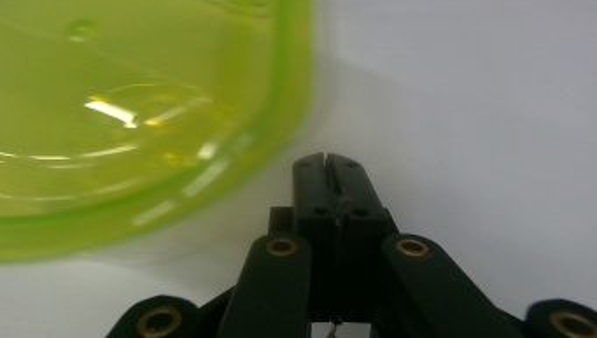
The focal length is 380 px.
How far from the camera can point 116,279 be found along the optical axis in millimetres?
102

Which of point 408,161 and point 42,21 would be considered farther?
point 42,21

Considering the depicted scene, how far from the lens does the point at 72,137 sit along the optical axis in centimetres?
13.3

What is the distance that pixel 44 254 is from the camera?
0.337ft

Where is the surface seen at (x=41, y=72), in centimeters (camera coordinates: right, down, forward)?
(-11.1, -4.1, 15.9)

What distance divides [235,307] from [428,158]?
0.109m

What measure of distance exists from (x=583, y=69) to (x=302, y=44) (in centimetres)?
12.4

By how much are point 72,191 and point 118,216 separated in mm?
22

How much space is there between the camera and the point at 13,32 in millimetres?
170

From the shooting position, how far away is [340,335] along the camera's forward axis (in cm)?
9.3

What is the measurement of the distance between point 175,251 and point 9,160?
0.071 m

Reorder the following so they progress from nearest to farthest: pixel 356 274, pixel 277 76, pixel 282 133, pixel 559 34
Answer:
pixel 356 274 → pixel 282 133 → pixel 277 76 → pixel 559 34

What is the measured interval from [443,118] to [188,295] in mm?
117

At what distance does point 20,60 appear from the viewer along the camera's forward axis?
0.162m

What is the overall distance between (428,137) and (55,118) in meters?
0.143

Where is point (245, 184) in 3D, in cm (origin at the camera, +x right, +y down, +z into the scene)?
(-1.7, 0.5, 12.3)

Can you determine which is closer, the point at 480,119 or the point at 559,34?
the point at 480,119

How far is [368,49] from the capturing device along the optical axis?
0.557 ft

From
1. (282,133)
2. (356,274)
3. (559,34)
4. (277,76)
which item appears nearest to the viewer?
(356,274)

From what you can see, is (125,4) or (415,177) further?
(125,4)

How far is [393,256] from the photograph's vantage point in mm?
70

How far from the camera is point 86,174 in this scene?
123mm

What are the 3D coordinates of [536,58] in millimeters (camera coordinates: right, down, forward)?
(105, -49, 171)
